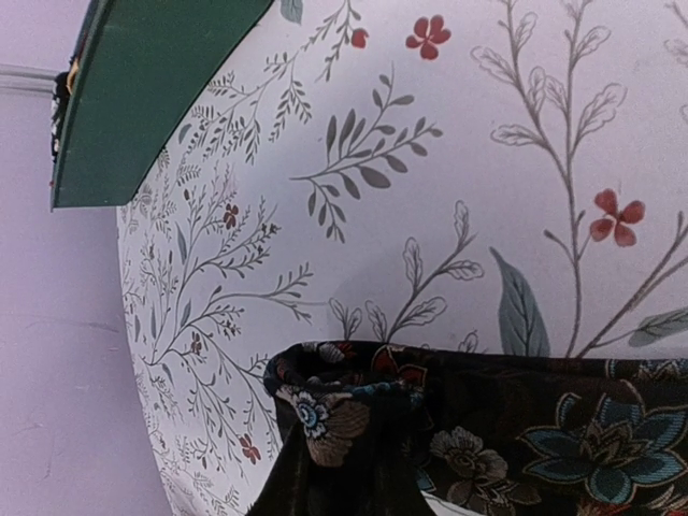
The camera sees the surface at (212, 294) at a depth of 19.9 centimeters.
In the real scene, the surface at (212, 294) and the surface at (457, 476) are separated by 16.0 centimeters, point to point.
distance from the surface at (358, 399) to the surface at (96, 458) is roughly 43.8 centimeters
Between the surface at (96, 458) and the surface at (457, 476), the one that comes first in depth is the surface at (457, 476).
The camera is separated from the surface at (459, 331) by 9.8 centimeters.
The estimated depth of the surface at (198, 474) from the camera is 23.5 centimeters.
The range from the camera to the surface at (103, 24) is 12.6 centimeters.
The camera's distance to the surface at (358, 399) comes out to 7.5 centimeters.
